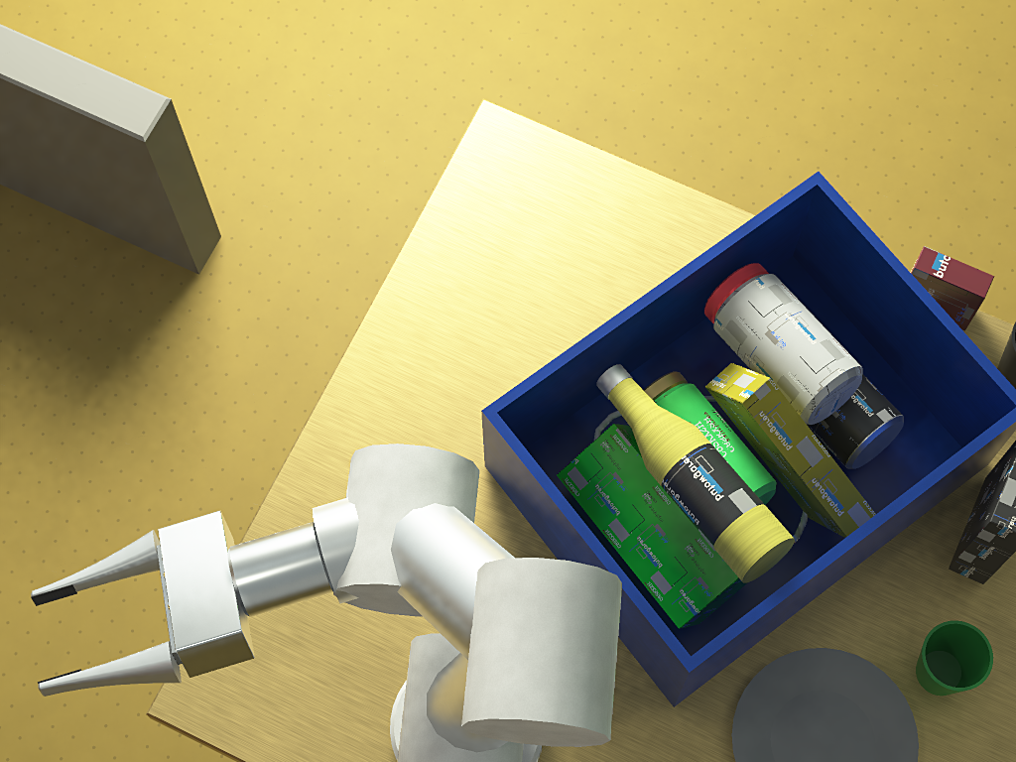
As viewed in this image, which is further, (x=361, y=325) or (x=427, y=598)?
(x=361, y=325)

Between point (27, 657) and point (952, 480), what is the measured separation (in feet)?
4.212

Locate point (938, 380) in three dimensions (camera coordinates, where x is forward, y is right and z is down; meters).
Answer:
(1.787, 0.416, 0.000)

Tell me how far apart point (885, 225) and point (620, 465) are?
40.56 inches

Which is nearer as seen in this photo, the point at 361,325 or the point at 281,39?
the point at 361,325

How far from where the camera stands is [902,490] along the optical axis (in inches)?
71.68

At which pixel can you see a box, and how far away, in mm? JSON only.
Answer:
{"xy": [649, 528], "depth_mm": 1726}

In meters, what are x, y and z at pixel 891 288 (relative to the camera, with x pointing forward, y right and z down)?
(1.750, 0.364, -0.088)

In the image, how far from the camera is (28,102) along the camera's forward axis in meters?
2.289

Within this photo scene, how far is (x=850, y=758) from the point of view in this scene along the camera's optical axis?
173.0 centimetres

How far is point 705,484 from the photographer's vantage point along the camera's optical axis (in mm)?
1642

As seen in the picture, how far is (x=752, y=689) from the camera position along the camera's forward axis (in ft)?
5.711

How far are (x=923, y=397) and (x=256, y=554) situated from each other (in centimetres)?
71.3

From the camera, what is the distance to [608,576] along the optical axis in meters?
1.362

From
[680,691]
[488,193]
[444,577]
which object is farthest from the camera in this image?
[488,193]

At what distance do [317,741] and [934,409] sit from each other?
68.7 cm

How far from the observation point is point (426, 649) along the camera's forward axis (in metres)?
1.627

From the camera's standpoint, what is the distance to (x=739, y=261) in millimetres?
1793
